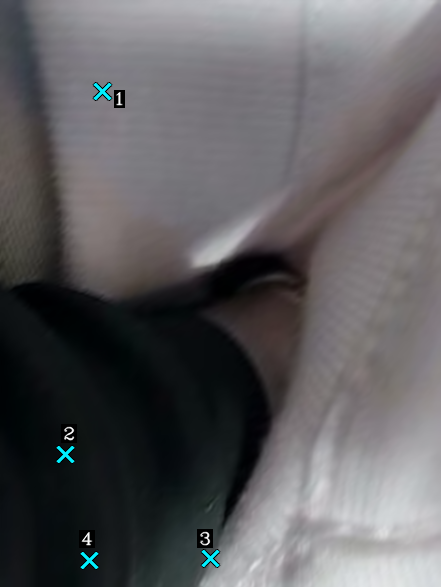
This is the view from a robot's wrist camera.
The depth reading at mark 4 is 5.8 centimeters.
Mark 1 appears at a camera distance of 7.3 centimeters.
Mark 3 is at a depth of 6.8 centimeters.
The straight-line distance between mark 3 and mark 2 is 2.2 centimeters.
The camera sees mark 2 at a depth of 5.7 centimeters.
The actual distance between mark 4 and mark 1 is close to 5.3 centimeters.
